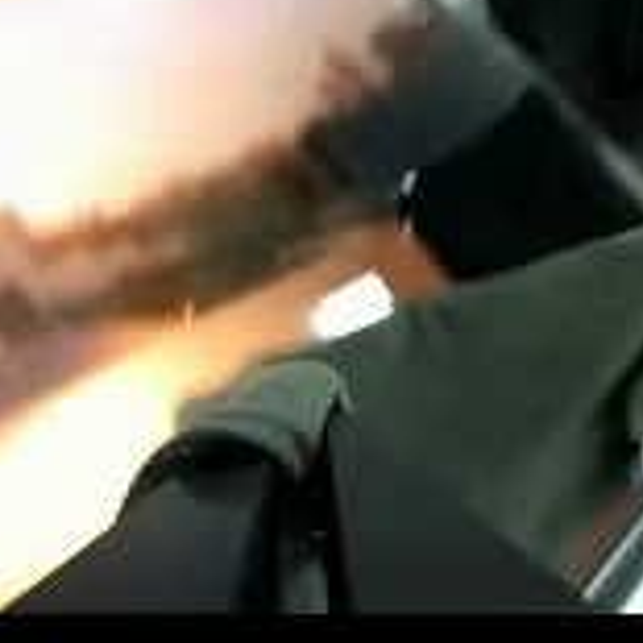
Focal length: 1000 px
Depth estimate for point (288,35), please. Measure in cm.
Its depth is about 104.7 centimeters.

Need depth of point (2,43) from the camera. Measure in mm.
The depth is 845 millimeters.

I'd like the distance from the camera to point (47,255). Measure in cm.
Approximately 73.6 centimeters.

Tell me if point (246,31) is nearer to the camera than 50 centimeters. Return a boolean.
False

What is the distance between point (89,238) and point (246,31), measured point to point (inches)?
That's roughly 14.3 inches.

